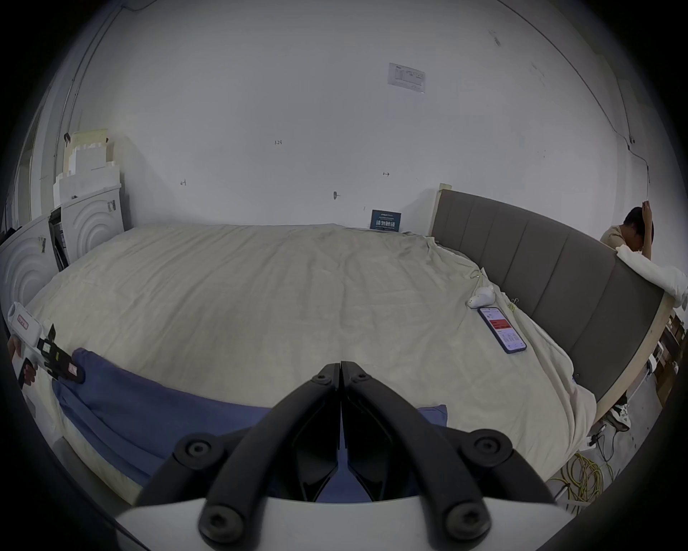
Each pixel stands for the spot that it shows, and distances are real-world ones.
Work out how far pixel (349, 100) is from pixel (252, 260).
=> about 0.97 m
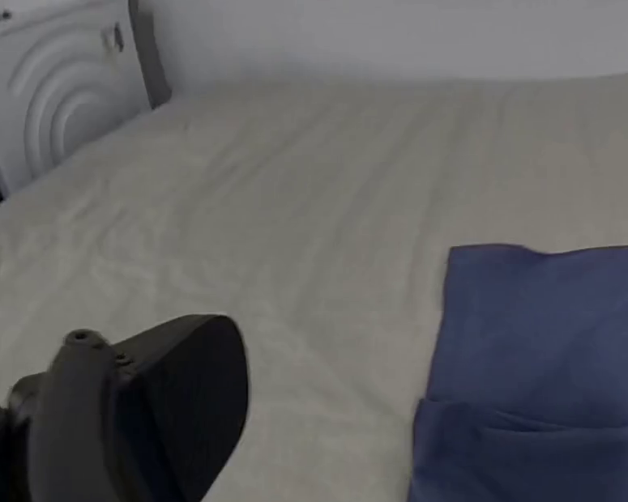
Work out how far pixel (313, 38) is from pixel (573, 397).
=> about 1.09 m
